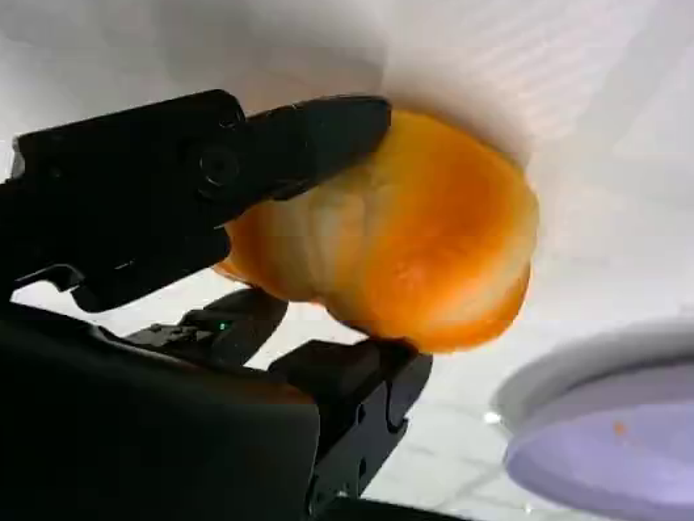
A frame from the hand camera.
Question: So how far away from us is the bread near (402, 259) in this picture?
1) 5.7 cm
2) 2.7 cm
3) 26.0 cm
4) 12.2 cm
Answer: 4)

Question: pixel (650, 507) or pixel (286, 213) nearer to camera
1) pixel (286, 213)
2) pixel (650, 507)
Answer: 1)

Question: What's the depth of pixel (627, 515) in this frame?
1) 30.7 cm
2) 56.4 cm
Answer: 1)

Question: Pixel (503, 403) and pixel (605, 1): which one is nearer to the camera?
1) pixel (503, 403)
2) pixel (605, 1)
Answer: 2)

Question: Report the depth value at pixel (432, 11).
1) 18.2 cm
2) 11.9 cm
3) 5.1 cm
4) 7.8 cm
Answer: 2)

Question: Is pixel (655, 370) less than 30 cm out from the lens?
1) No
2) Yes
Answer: 2)

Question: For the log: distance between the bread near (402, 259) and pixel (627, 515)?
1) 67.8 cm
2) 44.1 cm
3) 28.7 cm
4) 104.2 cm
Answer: 3)

